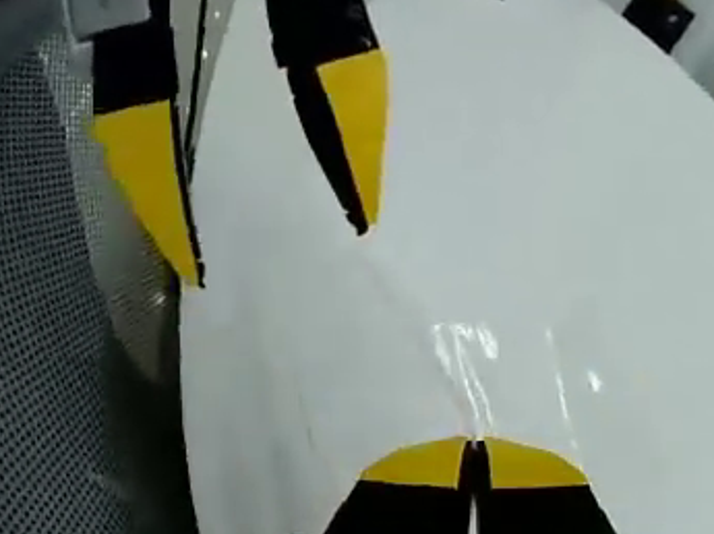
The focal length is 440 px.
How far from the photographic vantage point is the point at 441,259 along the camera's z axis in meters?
0.286

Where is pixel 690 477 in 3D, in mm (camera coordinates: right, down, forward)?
(216, 156, 212)

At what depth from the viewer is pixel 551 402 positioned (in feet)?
0.776

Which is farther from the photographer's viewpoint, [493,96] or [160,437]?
[493,96]

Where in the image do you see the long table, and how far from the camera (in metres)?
[675, 234], 0.376 metres

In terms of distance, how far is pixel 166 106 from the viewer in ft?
0.313

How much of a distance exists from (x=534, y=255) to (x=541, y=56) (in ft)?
1.445

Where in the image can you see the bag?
(479, 348)

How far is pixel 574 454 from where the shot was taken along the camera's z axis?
218 millimetres

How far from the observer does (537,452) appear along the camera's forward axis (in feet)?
0.311

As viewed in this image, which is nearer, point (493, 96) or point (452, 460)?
point (452, 460)

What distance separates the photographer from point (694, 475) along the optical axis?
213 mm

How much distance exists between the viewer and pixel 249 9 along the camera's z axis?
1.456 ft

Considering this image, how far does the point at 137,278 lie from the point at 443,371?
0.590 feet

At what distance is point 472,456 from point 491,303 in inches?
7.11

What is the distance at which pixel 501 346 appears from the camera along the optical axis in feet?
0.834

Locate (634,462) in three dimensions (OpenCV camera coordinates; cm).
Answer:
(16.6, 13.1, 21.7)

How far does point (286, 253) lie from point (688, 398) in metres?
0.308
